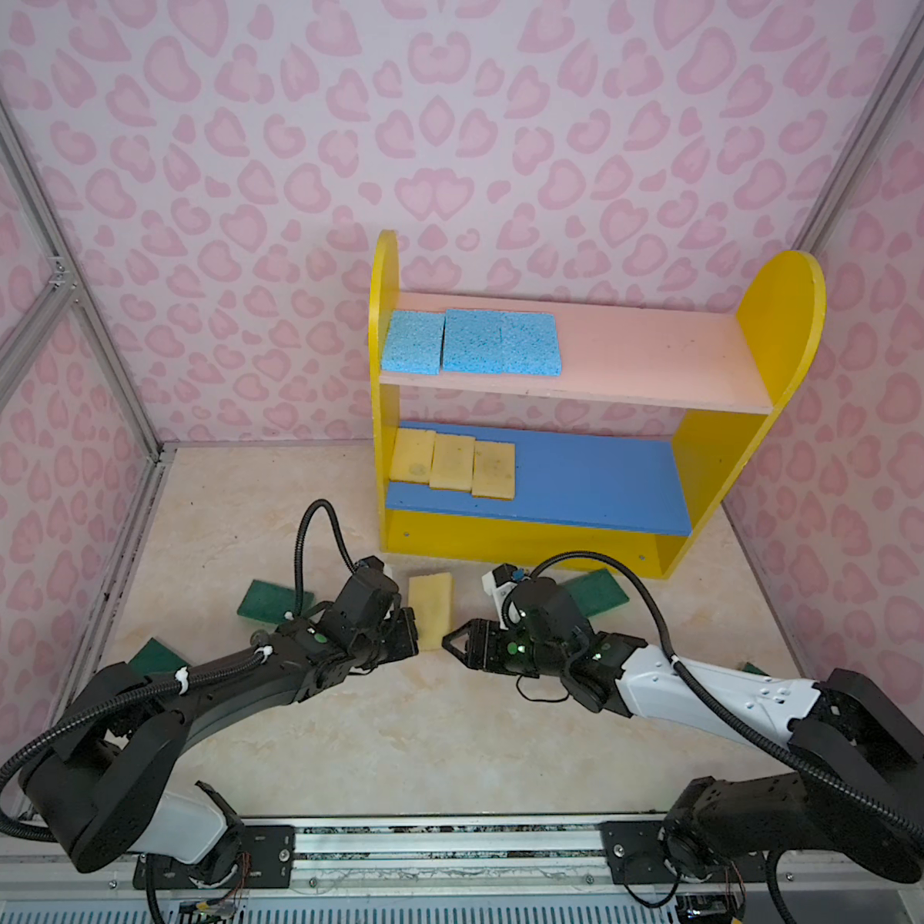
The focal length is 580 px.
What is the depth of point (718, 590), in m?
1.00
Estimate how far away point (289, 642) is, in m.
0.62
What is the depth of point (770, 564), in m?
1.07
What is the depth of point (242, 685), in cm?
52.8
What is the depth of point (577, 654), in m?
0.67
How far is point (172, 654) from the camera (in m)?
0.92
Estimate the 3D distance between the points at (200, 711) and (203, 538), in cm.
65.0
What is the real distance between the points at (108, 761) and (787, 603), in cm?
107.6
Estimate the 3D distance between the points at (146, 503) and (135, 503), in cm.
4.8
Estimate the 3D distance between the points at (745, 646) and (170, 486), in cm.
109.0
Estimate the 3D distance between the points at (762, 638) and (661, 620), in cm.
44.0
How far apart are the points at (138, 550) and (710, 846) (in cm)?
98.5
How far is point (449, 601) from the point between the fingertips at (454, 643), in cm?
6.4
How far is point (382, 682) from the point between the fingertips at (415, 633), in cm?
10.3
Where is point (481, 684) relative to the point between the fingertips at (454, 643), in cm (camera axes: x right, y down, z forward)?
4.8, 7.8, 5.4
